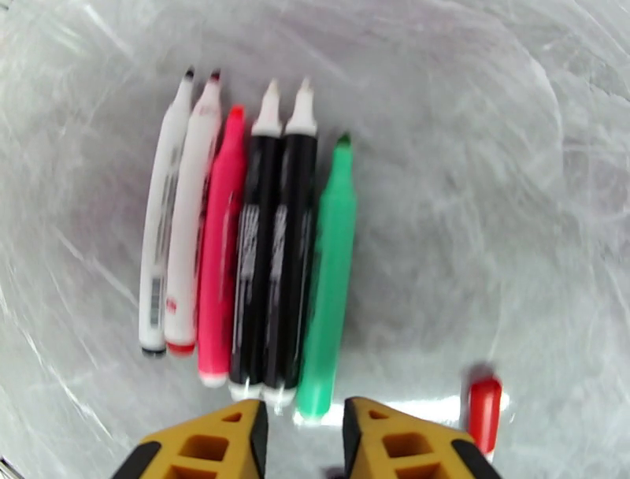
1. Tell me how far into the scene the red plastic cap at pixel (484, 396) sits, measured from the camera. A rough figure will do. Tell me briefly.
Approximately 12 cm.
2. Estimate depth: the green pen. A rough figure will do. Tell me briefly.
That's 12 cm.
